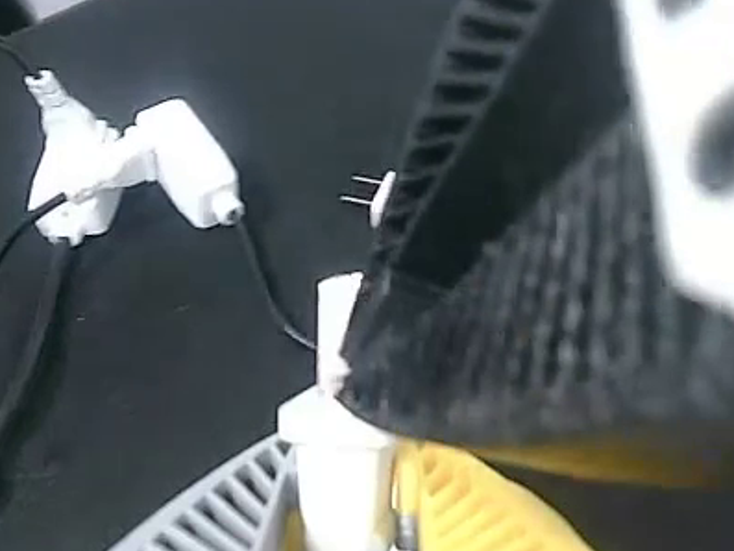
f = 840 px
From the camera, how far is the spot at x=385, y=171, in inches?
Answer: Depth: 15.2 inches.
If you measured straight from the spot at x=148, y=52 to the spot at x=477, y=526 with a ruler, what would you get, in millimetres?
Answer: Roughly 426 millimetres.
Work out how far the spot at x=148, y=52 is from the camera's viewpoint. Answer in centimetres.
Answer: The camera is 47.6 centimetres from the spot at x=148, y=52.
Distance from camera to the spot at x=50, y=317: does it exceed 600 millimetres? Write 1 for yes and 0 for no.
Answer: 0
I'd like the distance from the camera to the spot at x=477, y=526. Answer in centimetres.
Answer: Close to 10.4 centimetres.
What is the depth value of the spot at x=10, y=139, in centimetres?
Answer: Estimated at 43.3 centimetres.
